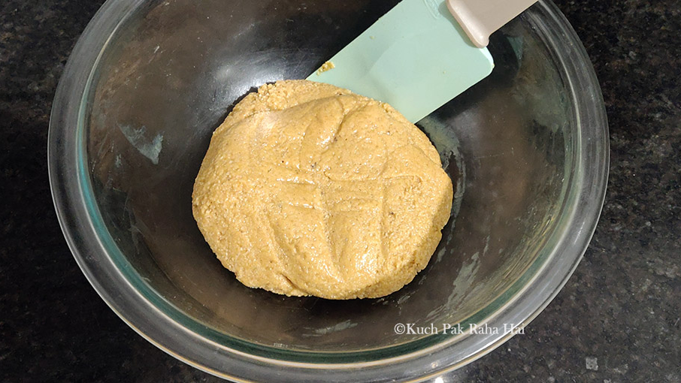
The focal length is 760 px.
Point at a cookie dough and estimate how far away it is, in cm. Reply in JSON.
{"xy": [322, 192], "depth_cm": 34.0}
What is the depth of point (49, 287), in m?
0.354
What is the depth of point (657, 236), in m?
0.361
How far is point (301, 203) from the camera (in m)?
0.336
